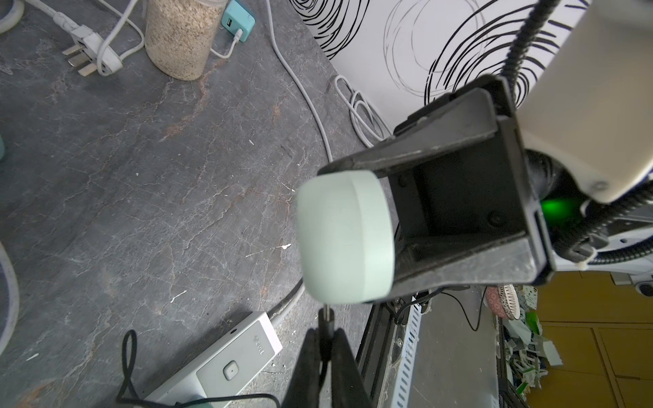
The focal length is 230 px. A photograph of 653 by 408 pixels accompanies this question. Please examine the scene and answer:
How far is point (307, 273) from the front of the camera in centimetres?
6.9

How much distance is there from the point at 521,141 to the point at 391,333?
1.243 ft

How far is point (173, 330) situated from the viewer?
21.6 centimetres

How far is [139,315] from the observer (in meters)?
0.20

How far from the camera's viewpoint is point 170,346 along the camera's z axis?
0.21 m

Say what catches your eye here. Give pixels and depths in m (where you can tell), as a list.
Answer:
- mint earbud case (344, 236)
- black plug (326, 317): 0.089 m

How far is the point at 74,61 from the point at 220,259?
0.23 m

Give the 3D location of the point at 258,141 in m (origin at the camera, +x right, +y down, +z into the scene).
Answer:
(-0.100, -0.090, 0.342)

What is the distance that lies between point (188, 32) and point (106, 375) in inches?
12.06

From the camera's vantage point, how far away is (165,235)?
9.22 inches

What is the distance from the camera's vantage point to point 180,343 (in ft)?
0.71

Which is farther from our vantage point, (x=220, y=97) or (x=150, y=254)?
(x=220, y=97)

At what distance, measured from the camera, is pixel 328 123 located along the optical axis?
0.47 metres

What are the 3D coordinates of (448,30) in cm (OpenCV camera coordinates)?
(25.2, -33.6, 46.7)

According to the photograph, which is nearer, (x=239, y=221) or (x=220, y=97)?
(x=239, y=221)

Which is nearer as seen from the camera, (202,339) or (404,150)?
(404,150)

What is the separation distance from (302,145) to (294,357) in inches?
11.79

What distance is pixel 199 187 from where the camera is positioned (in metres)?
0.27
